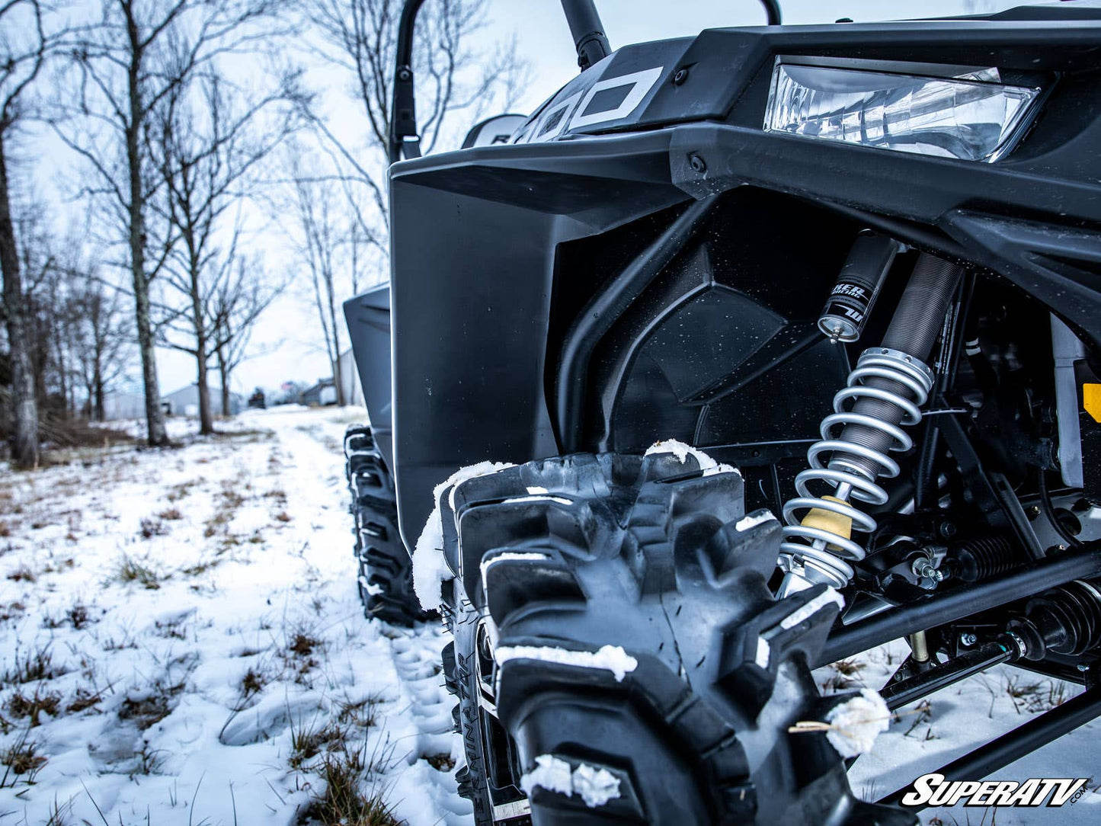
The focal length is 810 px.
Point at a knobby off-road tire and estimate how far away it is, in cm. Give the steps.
Position in the image: (378, 533)
Edges: (356, 425), (398, 623)
Size in pixels = sqrt((398 - 356)^2 + (623 - 425)^2) = 202 px
True size: about 68.0 cm
Distance from the camera = focal length * true size / size in pixels = 810 * 68.0 / 202 = 272.7 cm
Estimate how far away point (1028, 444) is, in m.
1.425
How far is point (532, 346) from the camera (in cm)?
140.3
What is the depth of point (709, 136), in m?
1.017
